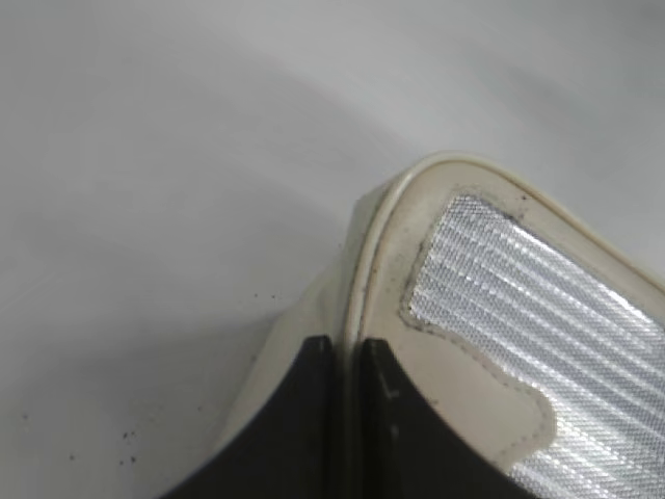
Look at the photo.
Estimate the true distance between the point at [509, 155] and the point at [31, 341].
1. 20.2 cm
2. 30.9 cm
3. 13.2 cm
2.
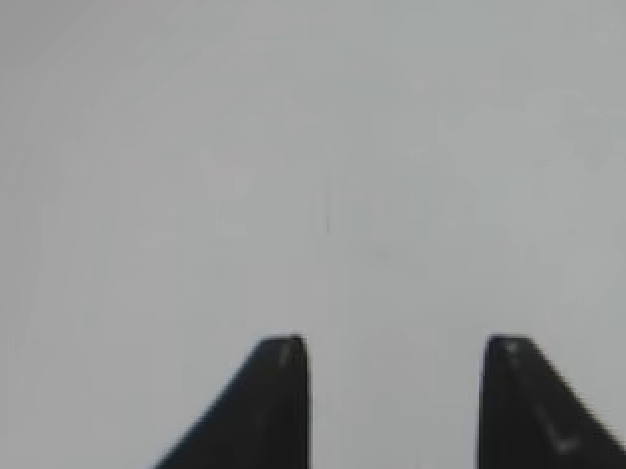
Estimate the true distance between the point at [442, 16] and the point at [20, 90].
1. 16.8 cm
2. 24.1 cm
2.
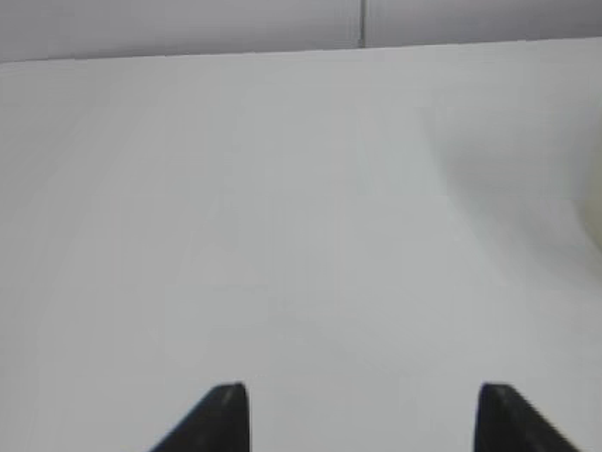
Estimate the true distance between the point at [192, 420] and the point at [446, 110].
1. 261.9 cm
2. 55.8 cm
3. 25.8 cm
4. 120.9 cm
2.
